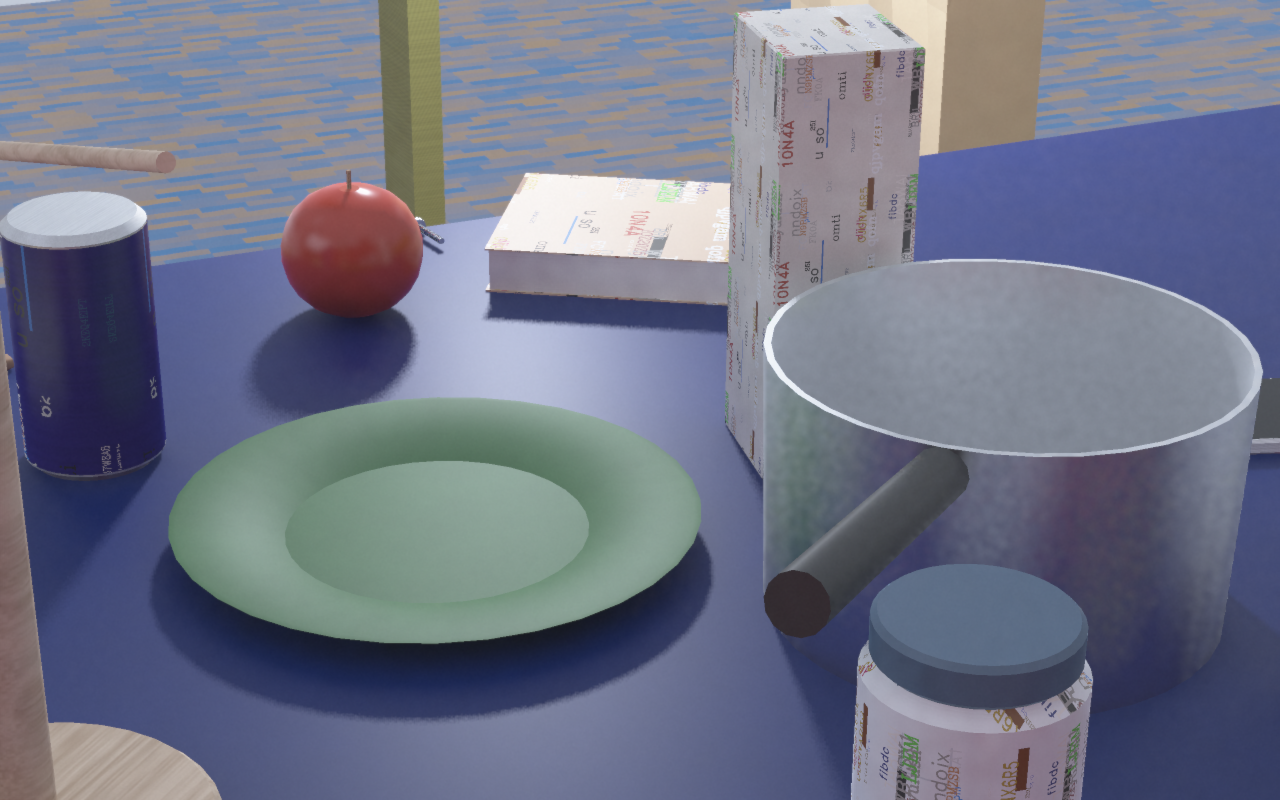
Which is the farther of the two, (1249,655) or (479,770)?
(1249,655)

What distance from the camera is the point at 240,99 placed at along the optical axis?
15.535 ft

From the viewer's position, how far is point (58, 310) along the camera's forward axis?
1.06 metres

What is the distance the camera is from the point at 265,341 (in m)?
1.25

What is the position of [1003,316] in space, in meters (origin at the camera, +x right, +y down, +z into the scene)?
(0.163, -0.037, 1.056)

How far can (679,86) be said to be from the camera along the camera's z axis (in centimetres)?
483.1

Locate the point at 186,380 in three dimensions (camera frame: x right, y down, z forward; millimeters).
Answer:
(-231, -10, 1204)

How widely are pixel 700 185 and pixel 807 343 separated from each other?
0.40 m

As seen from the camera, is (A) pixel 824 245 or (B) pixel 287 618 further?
(A) pixel 824 245

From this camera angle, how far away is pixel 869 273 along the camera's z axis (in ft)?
3.39

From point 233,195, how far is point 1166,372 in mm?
3358

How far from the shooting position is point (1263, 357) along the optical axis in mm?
1238

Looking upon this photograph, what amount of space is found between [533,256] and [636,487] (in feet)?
0.87

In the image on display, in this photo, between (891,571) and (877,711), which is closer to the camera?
(877,711)

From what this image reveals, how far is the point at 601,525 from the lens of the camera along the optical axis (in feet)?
3.44

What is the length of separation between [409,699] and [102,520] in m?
0.21

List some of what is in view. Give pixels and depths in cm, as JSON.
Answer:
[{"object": "pot", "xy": [1010, 510], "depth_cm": 87.9}, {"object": "box", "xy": [813, 172], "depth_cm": 103.5}]

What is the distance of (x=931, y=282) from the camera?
104.8 cm
